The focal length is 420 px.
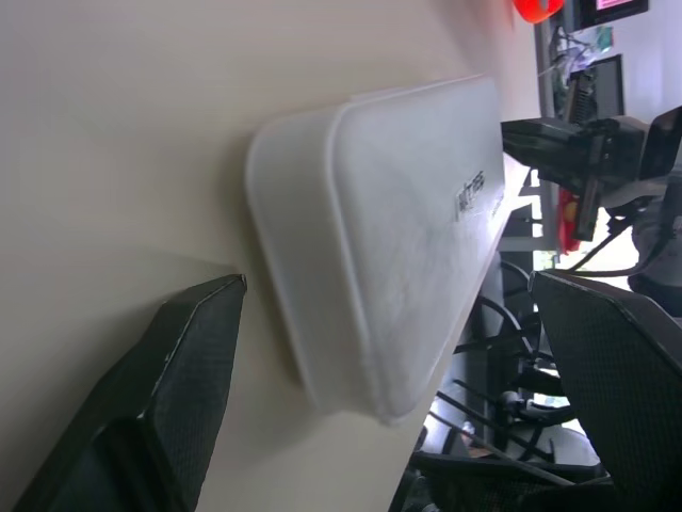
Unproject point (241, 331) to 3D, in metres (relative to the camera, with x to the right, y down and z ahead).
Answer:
(-0.025, 0.018, 0.104)

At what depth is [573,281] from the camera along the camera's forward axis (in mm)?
88

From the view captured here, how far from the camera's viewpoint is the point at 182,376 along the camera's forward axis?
0.065 m

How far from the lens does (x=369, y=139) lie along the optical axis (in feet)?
0.303

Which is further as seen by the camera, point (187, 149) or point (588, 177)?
point (588, 177)

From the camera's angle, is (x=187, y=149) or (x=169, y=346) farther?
(x=187, y=149)

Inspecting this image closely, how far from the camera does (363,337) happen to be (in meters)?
0.094

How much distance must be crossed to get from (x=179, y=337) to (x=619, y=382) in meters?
0.072

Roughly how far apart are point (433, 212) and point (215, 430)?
84 millimetres

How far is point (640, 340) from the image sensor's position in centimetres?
6.4

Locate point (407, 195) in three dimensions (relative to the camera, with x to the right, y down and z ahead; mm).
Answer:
(17, -16, 108)

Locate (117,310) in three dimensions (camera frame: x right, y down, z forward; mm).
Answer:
(-45, 11, 83)

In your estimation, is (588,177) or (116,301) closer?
(116,301)

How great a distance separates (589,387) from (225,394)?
0.227ft

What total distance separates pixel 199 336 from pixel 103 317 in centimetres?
2.4

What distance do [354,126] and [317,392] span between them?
0.067m

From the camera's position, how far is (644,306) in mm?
69

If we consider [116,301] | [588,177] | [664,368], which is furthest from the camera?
[588,177]

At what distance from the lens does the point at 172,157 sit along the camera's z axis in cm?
9.0

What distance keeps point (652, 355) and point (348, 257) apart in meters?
0.054

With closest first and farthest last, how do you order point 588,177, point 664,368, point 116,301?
1. point 664,368
2. point 116,301
3. point 588,177

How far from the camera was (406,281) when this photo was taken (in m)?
0.107

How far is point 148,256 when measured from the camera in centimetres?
8.8
